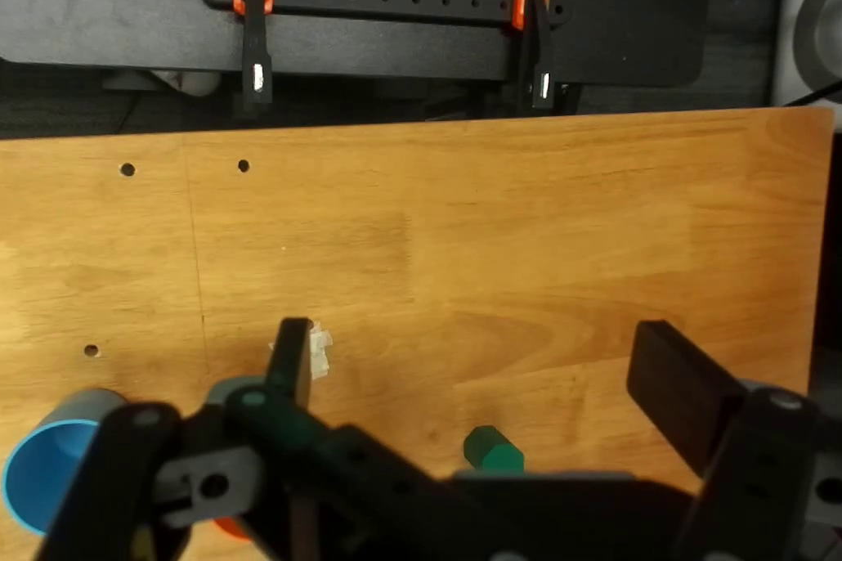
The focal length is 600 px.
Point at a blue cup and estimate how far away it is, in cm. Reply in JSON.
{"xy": [46, 457], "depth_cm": 41.4}
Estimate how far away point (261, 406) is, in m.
0.11
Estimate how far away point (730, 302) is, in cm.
57.2
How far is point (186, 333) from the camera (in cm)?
45.4
